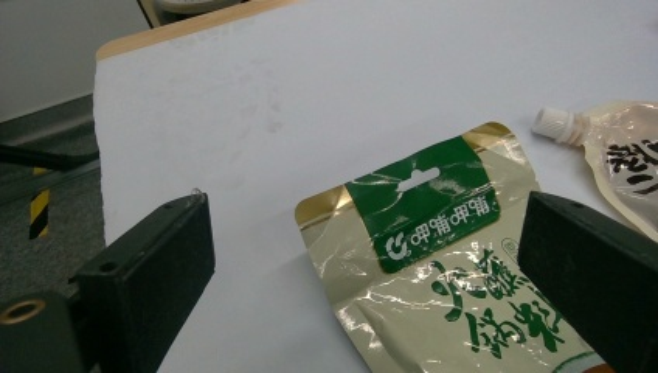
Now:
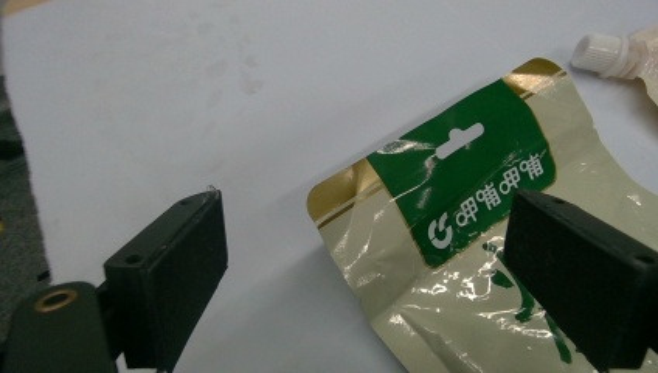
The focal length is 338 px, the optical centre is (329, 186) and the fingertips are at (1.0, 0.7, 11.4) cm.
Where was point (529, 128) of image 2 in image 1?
[479, 175]
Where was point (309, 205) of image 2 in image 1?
[296, 213]
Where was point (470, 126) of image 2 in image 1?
[429, 169]
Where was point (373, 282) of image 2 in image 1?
[338, 277]
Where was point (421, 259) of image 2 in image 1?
[378, 265]
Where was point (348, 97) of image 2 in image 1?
[346, 140]
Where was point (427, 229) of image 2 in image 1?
[385, 243]
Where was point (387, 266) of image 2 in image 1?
[350, 267]
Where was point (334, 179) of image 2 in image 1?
[318, 196]
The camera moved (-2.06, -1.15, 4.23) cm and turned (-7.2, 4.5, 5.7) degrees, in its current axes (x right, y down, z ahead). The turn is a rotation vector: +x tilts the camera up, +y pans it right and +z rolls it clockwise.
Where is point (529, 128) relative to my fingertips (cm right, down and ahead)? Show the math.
Match in image 1: (479, 175)
Lens distortion: small
Corrected for the turn = (479, 175) rotated by (7.2, -4.5, -5.7) degrees = (446, 120)
Disparity in x = 446 − 529 = -83 px
Pixels from centre = 446 − 329 = 117 px
Depth = (focal length × move right − pixels from centre × move ahead) ÷ disparity = (338 × (-2.06) − 117 × 4.23) ÷ (-83) = (-696.28 − 494.91) ÷ (-83) = -1191.19 ÷ (-83) = 14.4 cm
Right of the camera = (x − centre x) × depth ÷ focal length = (529 − 329) × 14.4 ÷ 338 = 8.5 cm
Down from the camera = (y − centre y) × depth ÷ focal length = (128 − 186) × 14.4 ÷ 338 = -2.5 cm
Offset = (right, down, depth) − fingertips = (8.5, -2.5, 14.4) − (1.0, 0.7, 11.4) = (7.5, -3.2, 3.0) cm
Is that point where the fingertips would close? no
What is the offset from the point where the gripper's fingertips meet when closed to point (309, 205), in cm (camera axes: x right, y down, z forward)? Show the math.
Match in image 1: (296, 213)
Lens distortion: small
Corrected for the turn = (296, 213) rotated by (7.2, -4.5, -5.7) degrees = (270, 175)
Disparity in x = 270 − 309 = -39 px
Pixels from centre = 270 − 329 = -59 px
Depth = (focal length × move right − pixels from centre × move ahead) ÷ disparity = (338 × (-2.06) − (-59) × 4.23) ÷ (-39) = (-696.28 − (-249.57)) ÷ (-39) = -446.71 ÷ (-39) = 11.5 cm
Right of the camera = (x − centre x) × depth ÷ focal length = (309 − 329) × 11.5 ÷ 338 = -0.7 cm
Down from the camera = (y − centre y) × depth ÷ focal length = (205 − 186) × 11.5 ÷ 338 = 0.6 cm
Offset = (right, down, depth) − fingertips = (-0.7, 0.6, 11.5) − (1.0, 0.7, 11.4) = (-1.7, -0.1, 0.1) cm
Is that point where the fingertips would close? yes
